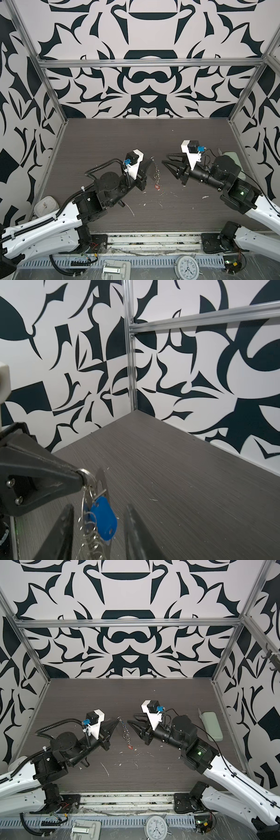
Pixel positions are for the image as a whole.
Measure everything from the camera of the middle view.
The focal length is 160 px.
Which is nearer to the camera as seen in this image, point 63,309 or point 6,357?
point 6,357

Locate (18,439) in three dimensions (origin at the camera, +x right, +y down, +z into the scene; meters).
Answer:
(-0.118, 0.018, 0.129)

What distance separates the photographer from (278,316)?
48.7cm

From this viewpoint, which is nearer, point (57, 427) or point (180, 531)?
point (180, 531)

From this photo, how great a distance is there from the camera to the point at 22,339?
19.18 inches

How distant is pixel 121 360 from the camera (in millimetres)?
841

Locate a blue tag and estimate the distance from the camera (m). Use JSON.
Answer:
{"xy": [104, 519], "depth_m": 0.133}

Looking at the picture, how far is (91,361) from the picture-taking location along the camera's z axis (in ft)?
2.350

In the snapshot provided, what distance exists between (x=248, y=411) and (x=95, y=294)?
70.0 cm

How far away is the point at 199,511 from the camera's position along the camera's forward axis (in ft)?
1.535

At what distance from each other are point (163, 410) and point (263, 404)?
37.1cm

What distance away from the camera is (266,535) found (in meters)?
0.436

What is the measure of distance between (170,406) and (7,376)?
29.62 inches

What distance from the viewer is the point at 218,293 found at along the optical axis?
53.5cm

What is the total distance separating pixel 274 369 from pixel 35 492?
2.062 feet

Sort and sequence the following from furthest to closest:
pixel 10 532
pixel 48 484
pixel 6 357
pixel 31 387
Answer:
pixel 31 387, pixel 6 357, pixel 10 532, pixel 48 484

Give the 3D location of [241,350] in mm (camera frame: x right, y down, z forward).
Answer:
(286, -193, 558)

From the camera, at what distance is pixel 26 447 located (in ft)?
0.417
